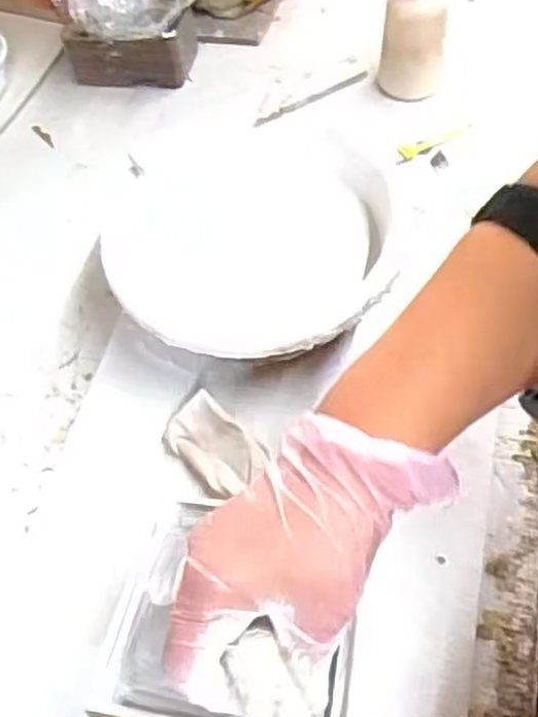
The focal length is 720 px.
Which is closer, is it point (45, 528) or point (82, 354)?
point (45, 528)

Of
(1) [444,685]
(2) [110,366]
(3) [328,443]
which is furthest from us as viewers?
(2) [110,366]

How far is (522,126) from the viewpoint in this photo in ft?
2.197

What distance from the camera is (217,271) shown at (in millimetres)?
507

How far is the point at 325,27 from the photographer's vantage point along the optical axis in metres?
0.797

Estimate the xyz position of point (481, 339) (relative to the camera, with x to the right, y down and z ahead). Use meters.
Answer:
(0.083, -0.008, 0.281)

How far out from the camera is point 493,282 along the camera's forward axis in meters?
0.281

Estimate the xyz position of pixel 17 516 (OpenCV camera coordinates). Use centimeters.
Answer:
(-18.1, 11.3, 51.7)

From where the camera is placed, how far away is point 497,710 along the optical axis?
426mm

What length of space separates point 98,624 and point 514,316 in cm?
32.6

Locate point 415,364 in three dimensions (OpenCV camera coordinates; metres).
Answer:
(0.058, 0.002, 0.283)

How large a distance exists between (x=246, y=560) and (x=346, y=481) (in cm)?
4.9

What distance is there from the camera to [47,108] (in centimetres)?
73.6

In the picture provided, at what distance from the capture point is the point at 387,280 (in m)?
0.488

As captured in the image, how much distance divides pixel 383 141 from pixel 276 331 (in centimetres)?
28.4

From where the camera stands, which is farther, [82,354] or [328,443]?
[82,354]

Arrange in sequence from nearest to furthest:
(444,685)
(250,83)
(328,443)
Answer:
(328,443) → (444,685) → (250,83)

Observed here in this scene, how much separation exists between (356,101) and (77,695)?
1.866 ft

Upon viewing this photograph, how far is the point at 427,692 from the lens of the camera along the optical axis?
0.427 metres

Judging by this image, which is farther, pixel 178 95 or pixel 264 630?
pixel 178 95

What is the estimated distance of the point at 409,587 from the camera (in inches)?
18.01

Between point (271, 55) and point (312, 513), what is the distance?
62.2cm

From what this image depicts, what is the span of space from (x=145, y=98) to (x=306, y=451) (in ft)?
1.864
